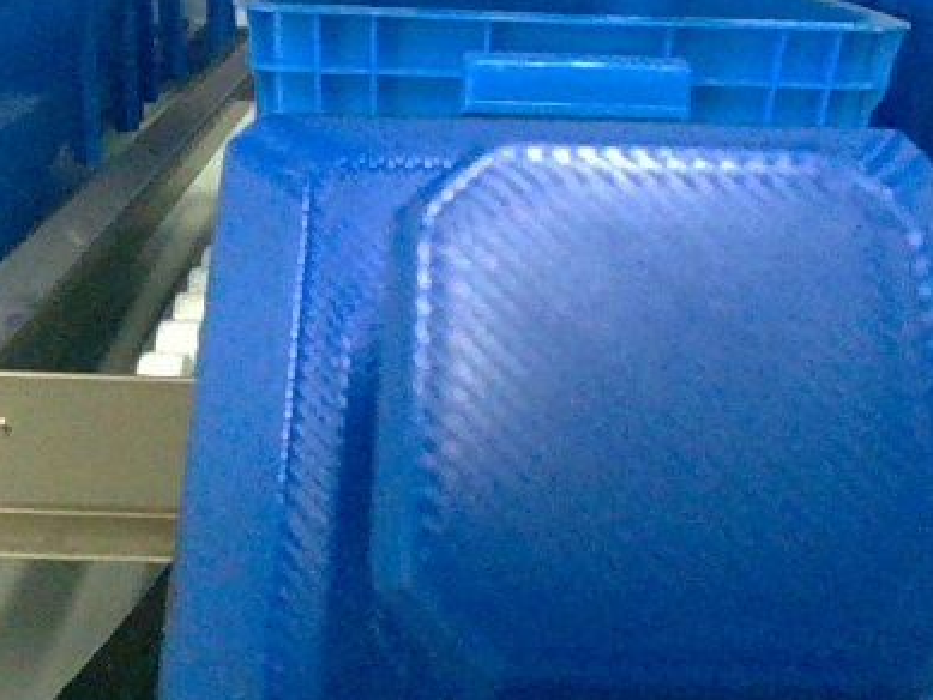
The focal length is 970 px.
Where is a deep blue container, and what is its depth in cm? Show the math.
Location: (394, 29)
Edge pixels: (250, 27), (897, 40)
Size in pixels = sqrt((897 - 250)^2 + (40 - 27)^2) = 647 px
Physical size: about 30.1 cm
Distance from the camera = focal length * physical size / size in pixels = 970 * 30.1 / 647 = 45.1 cm
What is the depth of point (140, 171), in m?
0.676
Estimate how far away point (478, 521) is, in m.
0.063
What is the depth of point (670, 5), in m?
0.821
